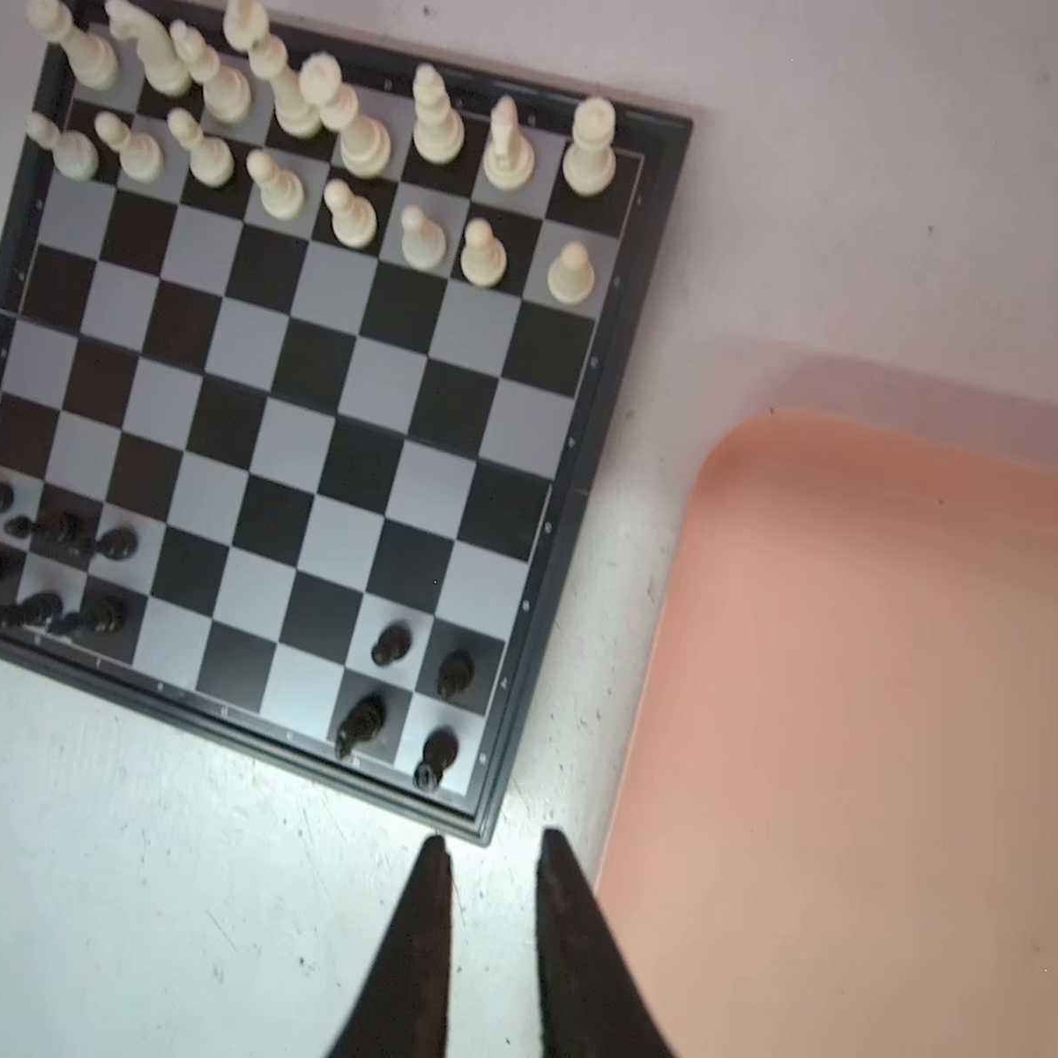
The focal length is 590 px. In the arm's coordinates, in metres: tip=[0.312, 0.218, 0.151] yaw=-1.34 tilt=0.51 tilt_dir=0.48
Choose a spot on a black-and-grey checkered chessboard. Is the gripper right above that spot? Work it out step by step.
Black-and-grey checkered chessboard: pixel (332, 420)
Spot straight below the gripper: (525, 688)
Offset right in the picture ≈ -0.071 m
Offset up in the picture ≈ 0.091 m
Picture right, in the arm's axes = (cos(yaw), sin(yaw)) = (cos(-1.34), sin(-1.34)) = (0.229, -0.973)
Picture up, in the arm's axes = (-sin(yaw), cos(yaw)) = (0.973, 0.229)
Move = offset right × picture right + offset up × picture up = -0.071 × (0.229, -0.973) + 0.091 × (0.973, 0.229) = (0.072, 0.090) m
Target = tip + move = (0.312, 0.218) + (0.072, 0.090) = (0.384, 0.308) m
Distance to move = √(0.072² + 0.090²) = 0.115 m
Lined up (within 0.02 m)? 0.115 ≥ 0.02, so no
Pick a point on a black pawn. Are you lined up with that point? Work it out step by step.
Black pawn: pixel (443, 743)
Spot straight below the gripper: (525, 688)
Offset right in the picture ≈ -0.029 m
Offset up in the picture ≈ -0.019 m
Picture right, in the arm's axes = (cos(yaw), sin(yaw)) = (cos(-1.34), sin(-1.34)) = (0.229, -0.973)
Picture up, in the arm's axes = (-sin(yaw), cos(yaw)) = (0.973, 0.229)
Move = offset right × picture right + offset up × picture up = -0.029 × (0.229, -0.973) + (-0.019) × (0.973, 0.229) = (-0.025, 0.024) m
Target = tip + move = (0.312, 0.218) + (-0.025, 0.024) = (0.287, 0.242) m
Distance to move = √((-0.025)² + 0.024²) = 0.035 m
Lined up (within 0.02 m)? 0.035 ≥ 0.02, so no
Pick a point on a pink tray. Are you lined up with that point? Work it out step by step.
Pink tray: pixel (996, 699)
Spot straight below the gripper: (525, 688)
Offset right in the picture ≈ 0.165 m
Offset up in the picture ≈ -0.004 m
Picture right, in the arm's axes = (cos(yaw), sin(yaw)) = (cos(-1.34), sin(-1.34)) = (0.229, -0.973)
Picture up, in the arm's axes = (-sin(yaw), cos(yaw)) = (0.973, 0.229)
Move = offset right × picture right + offset up × picture up = 0.165 × (0.229, -0.973) + (-0.004) × (0.973, 0.229) = (0.034, -0.161) m
Target = tip + move = (0.312, 0.218) + (0.034, -0.161) = (0.346, 0.057) m
Distance to move = √(0.034² + (-0.161)²) = 0.165 m
Lined up (within 0.02 m)? 0.165 ≥ 0.02, so no
